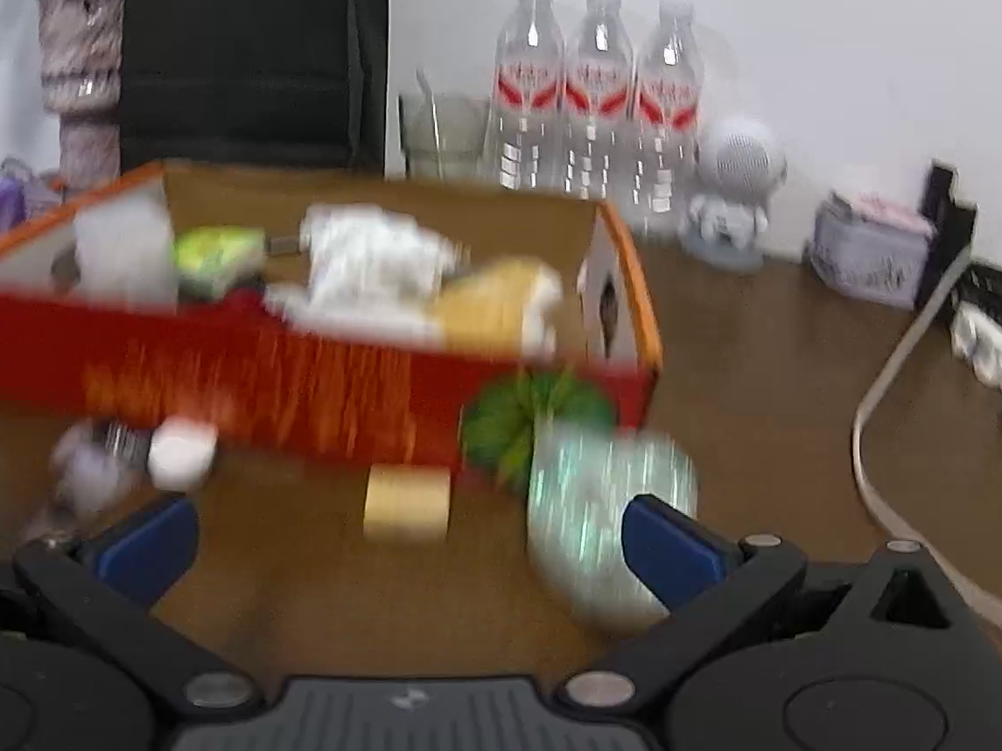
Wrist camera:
* **depth order the green packet near (222,249) vs the green leafy ball - farther:** The green packet
* **the shiny greenish wrapped packet near (603,502) / the green packet near (222,249) distance:** 28.0 centimeters
* **the small yellow block - width:** 3.2 centimeters
